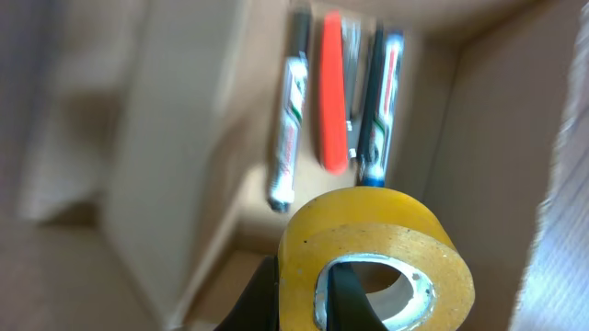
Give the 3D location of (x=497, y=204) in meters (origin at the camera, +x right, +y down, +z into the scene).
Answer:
(0.101, 0.019, 0.149)

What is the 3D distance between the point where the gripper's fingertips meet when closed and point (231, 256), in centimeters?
13.0

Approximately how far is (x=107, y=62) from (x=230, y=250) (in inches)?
6.12

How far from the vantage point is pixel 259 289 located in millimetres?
70

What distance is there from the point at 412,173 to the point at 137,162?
195mm

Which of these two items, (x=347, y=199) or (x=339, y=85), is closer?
(x=347, y=199)

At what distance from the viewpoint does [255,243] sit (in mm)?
213

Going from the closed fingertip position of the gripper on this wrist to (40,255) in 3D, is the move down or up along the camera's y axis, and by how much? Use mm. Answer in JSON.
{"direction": "down", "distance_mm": 29}

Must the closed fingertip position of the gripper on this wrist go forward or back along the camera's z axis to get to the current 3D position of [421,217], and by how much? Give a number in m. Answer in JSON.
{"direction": "back", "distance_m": 0.019}

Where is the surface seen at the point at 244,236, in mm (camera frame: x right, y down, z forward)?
(-38, 50, 213)

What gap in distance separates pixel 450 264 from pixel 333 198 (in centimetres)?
3.3

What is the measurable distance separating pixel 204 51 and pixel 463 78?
0.178 meters

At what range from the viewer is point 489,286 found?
0.463 feet

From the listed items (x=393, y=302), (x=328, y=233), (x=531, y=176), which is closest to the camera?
(x=328, y=233)

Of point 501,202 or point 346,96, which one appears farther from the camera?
point 346,96

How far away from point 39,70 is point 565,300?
415 mm

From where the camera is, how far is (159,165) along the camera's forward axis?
0.209 metres

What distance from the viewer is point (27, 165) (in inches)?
8.03

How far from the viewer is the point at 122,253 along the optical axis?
0.691ft

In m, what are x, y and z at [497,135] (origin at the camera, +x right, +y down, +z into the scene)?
(0.108, -0.017, 0.161)

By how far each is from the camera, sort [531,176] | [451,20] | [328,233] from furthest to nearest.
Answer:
[451,20], [531,176], [328,233]

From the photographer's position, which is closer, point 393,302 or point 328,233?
point 328,233

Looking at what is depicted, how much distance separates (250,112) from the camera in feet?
0.686

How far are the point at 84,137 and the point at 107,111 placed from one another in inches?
0.95

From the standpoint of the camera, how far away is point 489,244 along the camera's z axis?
148mm

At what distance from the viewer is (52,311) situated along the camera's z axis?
0.211 meters

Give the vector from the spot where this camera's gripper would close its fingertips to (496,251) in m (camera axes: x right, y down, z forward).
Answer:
(0.097, 0.008, 0.048)
